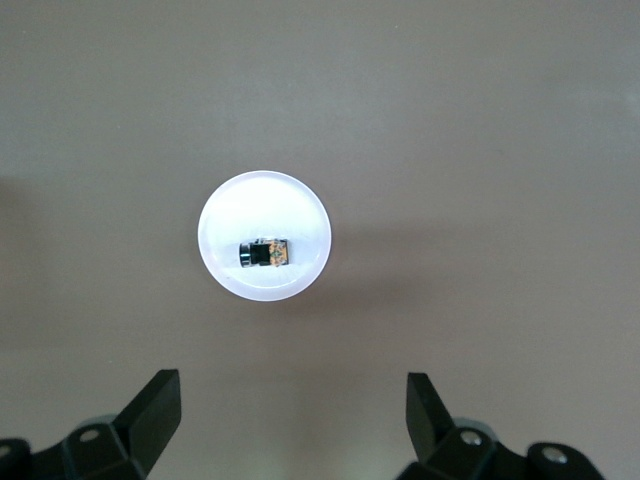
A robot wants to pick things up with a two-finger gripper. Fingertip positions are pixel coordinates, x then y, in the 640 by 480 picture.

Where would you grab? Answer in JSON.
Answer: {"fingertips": [[264, 232], [266, 269]]}

